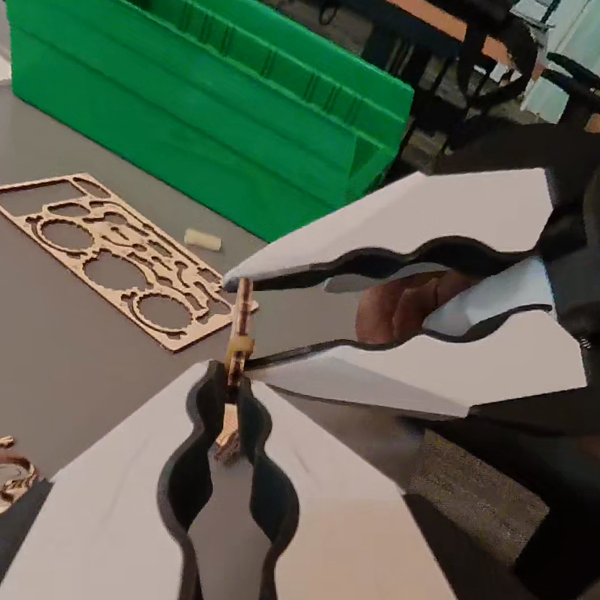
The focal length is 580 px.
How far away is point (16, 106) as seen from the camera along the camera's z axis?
1.569 ft

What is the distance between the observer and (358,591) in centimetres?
7.1

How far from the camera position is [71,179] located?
0.419 meters

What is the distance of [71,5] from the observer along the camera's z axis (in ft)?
1.443

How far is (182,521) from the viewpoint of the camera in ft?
0.267

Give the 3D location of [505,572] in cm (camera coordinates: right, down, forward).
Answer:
(2.9, 3.8, 7.7)

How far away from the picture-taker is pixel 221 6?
2.017ft

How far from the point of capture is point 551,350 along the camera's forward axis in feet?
0.582

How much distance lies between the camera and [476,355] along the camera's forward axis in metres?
0.168

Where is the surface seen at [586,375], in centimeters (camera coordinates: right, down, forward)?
(8.4, 2.5, 18.0)

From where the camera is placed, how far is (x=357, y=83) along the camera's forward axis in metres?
0.602
